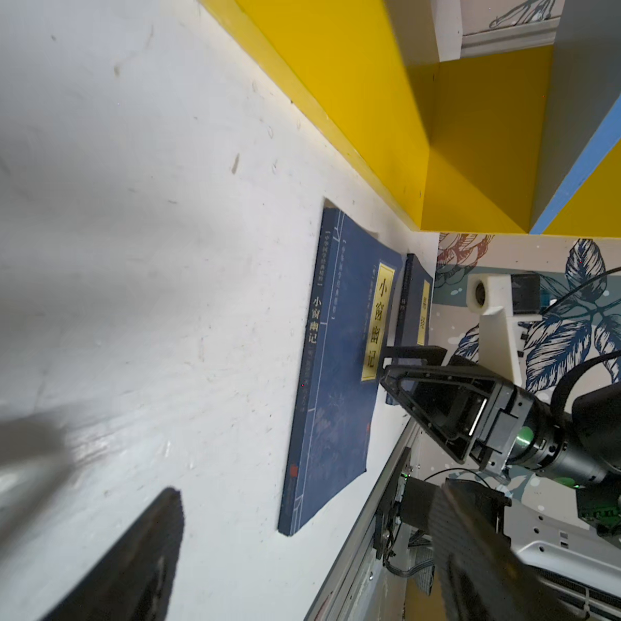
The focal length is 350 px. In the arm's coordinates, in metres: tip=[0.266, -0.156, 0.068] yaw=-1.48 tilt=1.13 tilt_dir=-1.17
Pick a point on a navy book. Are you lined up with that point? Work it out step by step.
Navy book: at (358, 266)
Going straight down, the gripper lands at: (154, 450)
Error right in the image ≈ 0.169 m
Error up in the image ≈ 0.045 m
Image right, in the arm's axes = (cos(yaw), sin(yaw)) = (cos(-1.48), sin(-1.48)) = (0.091, -0.996)
Image up, in the arm's axes = (-sin(yaw), cos(yaw)) = (0.996, 0.091)
Move = error right * image right + error up * image up = 0.169 * (0.091, -0.996) + 0.045 * (0.996, 0.091) = (0.060, -0.164) m
New position = tip + move = (0.266, -0.156) + (0.060, -0.164) = (0.326, -0.320) m
Distance to move = sqrt(0.060^2 + (-0.164)^2) = 0.175 m
Lined up (within 0.02 m)? 0.175 >= 0.02, so no
